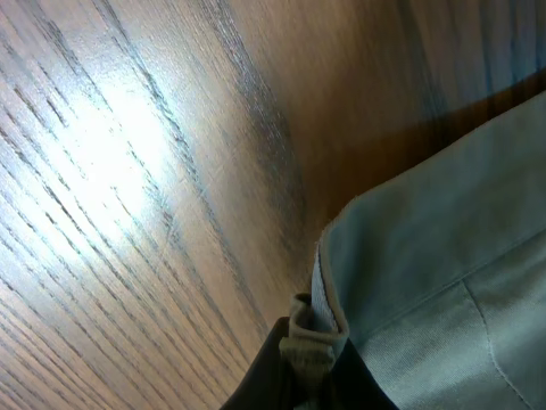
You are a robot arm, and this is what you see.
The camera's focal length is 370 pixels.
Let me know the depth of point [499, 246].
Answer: Roughly 12.2 cm.
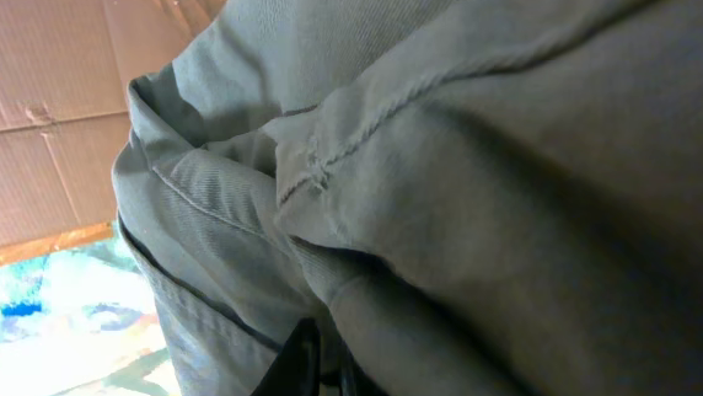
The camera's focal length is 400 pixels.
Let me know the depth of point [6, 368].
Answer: Roughly 77.3 cm.
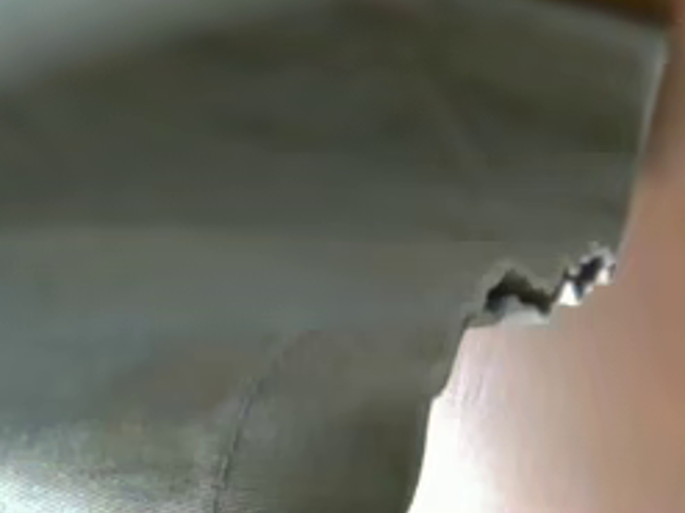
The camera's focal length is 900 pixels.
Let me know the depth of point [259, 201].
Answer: Roughly 25.6 cm.
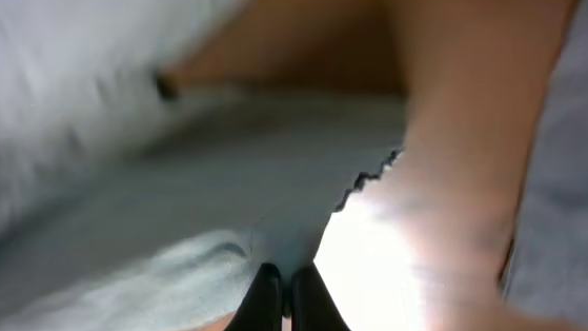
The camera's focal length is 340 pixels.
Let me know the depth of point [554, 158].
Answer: Roughly 24.9 cm.
